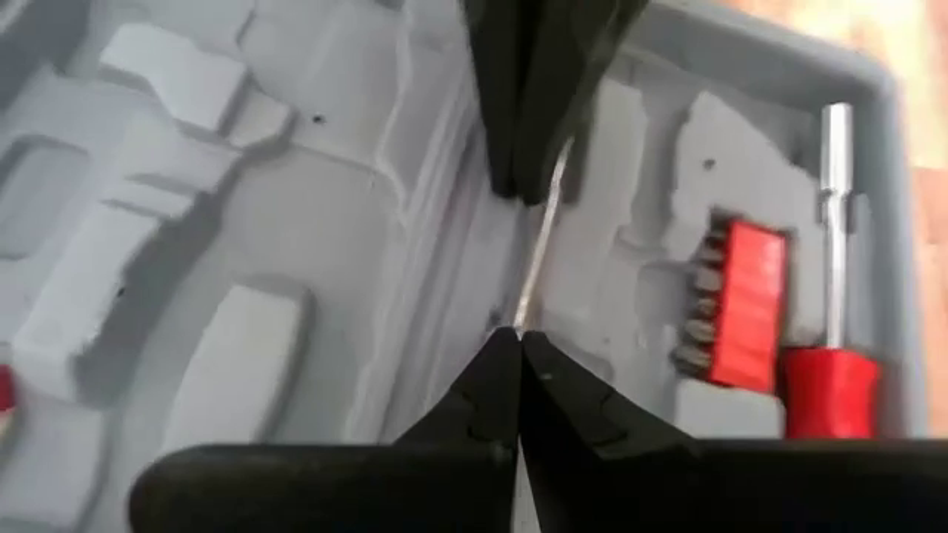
Question: In a sideways sweep starting at the far left edge of the camera view, does the gripper line up with the thin metal shaft at (837, 113) before or after its current spot?
1) after
2) before
Answer: 1

Question: Sliding a ruler held flat across the picture from its top edge downward, which of the red-handled driver at (831, 375) or the thin metal shaft at (837, 113) does the ruler reach first?
1) the red-handled driver
2) the thin metal shaft
Answer: 2

